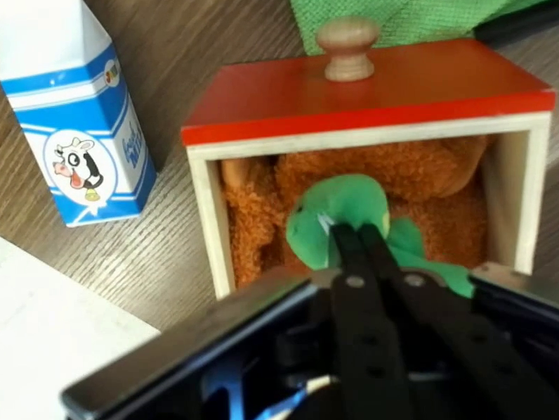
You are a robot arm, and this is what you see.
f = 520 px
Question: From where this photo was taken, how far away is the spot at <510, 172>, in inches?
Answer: The spot at <510, 172> sits about 7.2 in away.

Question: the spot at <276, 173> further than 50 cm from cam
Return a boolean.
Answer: False

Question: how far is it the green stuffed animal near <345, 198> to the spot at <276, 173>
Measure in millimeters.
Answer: 37 mm

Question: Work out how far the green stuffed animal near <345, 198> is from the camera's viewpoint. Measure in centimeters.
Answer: I'd say 17.2 cm.

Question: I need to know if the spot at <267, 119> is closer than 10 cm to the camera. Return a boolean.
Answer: False

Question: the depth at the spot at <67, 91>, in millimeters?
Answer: I'd say 215 mm.

